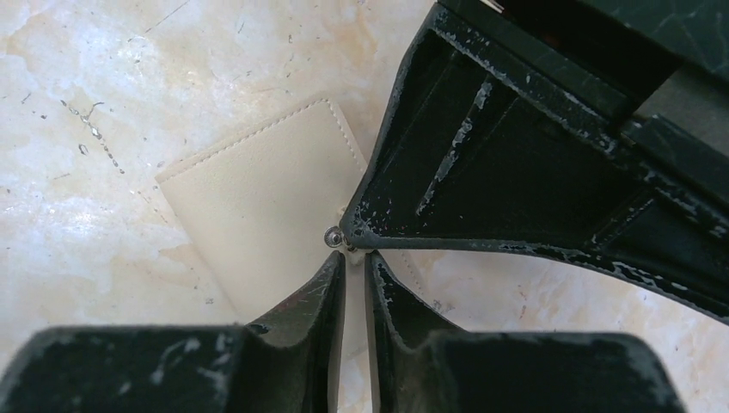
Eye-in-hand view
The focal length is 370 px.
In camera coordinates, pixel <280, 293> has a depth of 16.7 centimeters.
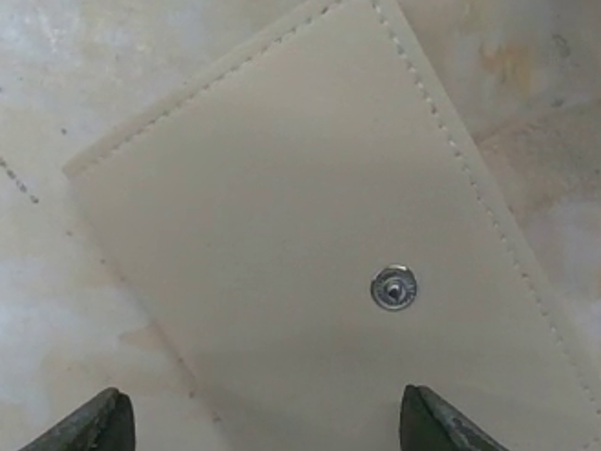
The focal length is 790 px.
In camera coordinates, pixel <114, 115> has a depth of 17.1 centimeters.
